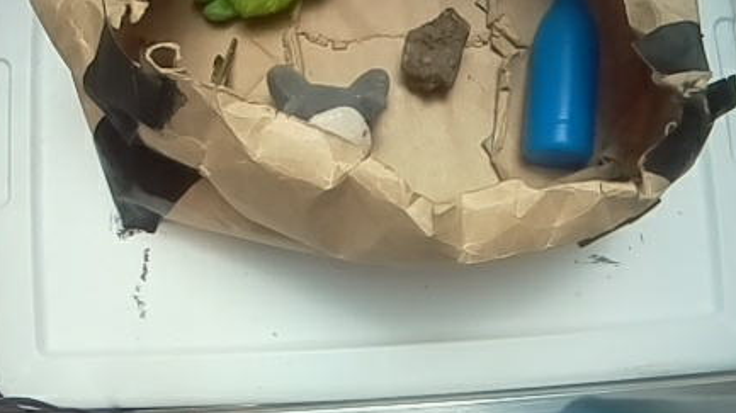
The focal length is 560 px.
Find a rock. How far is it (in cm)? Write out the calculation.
Location: (434, 51)
Edge pixels: (421, 93), (444, 10)
Apparent size = √((444 - 421)² + (93 - 10)²) = 86 px
Physical size ≈ 4.1 cm
Distance = focal length × physical size / apparent size = 560 × 4.1 / 86 = 26.7 cm
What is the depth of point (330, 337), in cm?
28.6
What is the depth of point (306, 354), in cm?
28.6
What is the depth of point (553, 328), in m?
0.284
